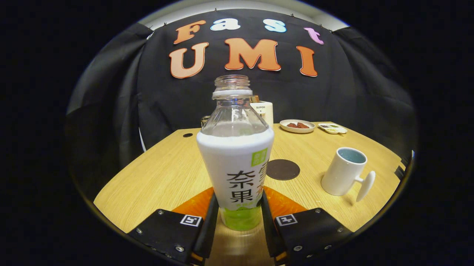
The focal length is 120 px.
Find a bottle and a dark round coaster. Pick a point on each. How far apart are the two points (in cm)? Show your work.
Bottle: pixel (236, 135), depth: about 7.5 cm
Dark round coaster: pixel (282, 168), depth: about 26.5 cm
Gap in the image plane: about 13.2 cm
Depth gap = 26.5 - 7.5 = 19.0 cm
Straight-line distance = sqrt(gap in the image plane^2 + depth gap^2) = sqrt(13.2^2 + 19.0^2) = 23.1 cm
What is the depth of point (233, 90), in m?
0.079
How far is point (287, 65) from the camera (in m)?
0.579
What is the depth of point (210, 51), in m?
0.532
